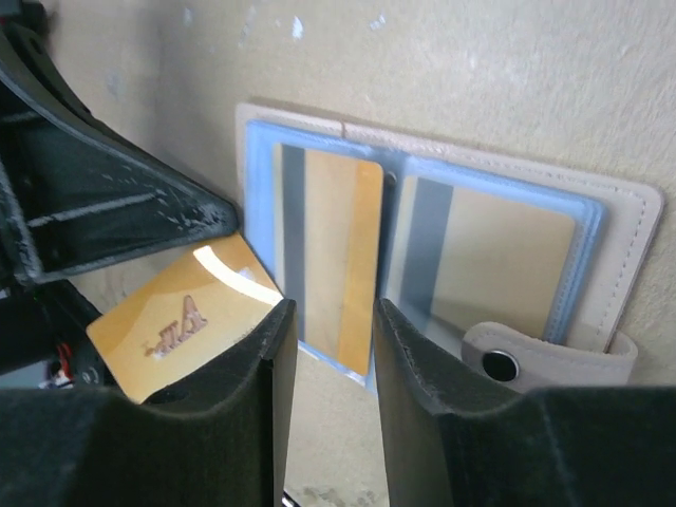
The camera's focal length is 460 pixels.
Which one is closer to the lens, the card holder @ (627, 227) or the surface at (109, 189), in this image? The card holder @ (627, 227).
In this picture, how far from the camera is the tabletop @ (517, 63)? Round it. 13 centimetres.
Please tell me the depth of the loose gold card @ (173, 317) as seen from the camera. Round it. 22 centimetres.
Of the surface at (126, 325) and the surface at (590, 147), which has the smaller depth? The surface at (590, 147).
How much further away from here is the surface at (45, 336) than the surface at (162, 449)? Round it. 34 centimetres.
Looking at this photo, what's the depth of the surface at (671, 297)? Round it. 12 centimetres.
